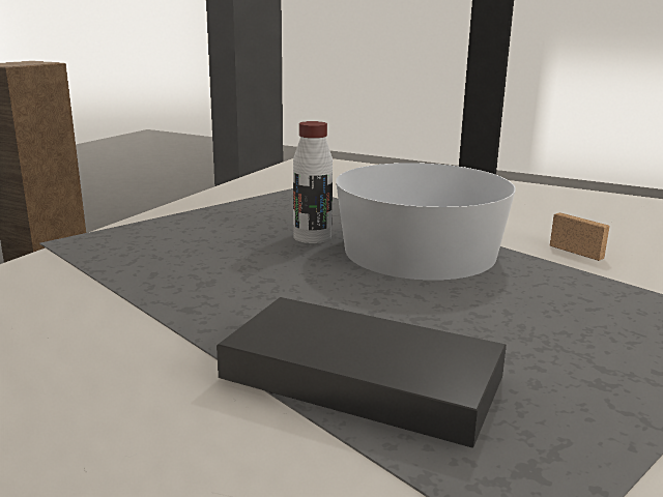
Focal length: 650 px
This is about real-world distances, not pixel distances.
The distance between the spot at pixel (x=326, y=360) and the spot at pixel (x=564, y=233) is 39cm.
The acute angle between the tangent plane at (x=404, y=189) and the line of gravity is 8 degrees.
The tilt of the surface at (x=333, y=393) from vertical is 0 degrees.
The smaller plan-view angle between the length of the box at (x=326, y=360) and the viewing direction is 66 degrees.
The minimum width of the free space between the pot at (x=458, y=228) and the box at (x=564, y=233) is 6cm.
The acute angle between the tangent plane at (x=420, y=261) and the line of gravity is 9 degrees.
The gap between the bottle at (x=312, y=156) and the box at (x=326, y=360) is 20cm.
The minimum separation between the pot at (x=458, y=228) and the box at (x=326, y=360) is 14cm.
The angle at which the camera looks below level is 20 degrees.
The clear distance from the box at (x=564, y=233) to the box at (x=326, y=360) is 29cm.
